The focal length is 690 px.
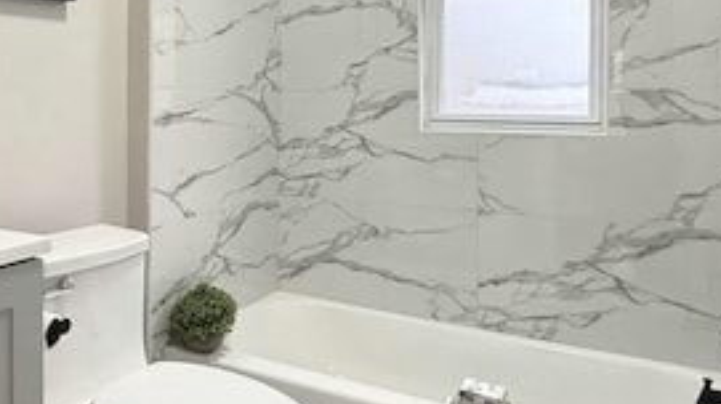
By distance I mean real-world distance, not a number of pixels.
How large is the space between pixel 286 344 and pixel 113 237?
1.15m

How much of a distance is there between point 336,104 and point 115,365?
145 cm

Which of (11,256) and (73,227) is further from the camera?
(73,227)

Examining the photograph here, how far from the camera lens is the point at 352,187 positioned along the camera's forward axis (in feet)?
9.19

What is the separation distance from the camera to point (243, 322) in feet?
8.48

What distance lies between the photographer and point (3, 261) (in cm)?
107

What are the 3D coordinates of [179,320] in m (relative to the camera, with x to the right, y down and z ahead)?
(-0.58, 0.37, 2.17)

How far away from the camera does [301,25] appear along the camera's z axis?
9.10 feet

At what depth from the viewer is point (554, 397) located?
255cm

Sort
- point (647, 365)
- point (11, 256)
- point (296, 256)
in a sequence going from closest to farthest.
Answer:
point (11, 256), point (647, 365), point (296, 256)

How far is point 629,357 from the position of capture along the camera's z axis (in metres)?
2.53

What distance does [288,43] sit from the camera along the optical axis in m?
2.80

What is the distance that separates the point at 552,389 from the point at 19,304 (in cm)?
191

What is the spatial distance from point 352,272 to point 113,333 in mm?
1310

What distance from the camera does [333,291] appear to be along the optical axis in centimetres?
289

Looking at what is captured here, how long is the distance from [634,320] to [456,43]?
3.66 feet

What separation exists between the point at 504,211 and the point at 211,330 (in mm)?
1116

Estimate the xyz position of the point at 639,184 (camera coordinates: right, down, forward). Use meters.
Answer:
(0.87, -0.08, 2.46)

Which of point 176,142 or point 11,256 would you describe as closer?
point 11,256

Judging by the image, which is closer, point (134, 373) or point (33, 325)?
point (33, 325)

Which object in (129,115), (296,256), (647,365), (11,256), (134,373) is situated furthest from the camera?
(296,256)

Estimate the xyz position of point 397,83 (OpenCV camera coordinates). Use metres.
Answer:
(0.12, -0.46, 2.68)

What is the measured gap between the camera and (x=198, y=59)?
7.48 feet
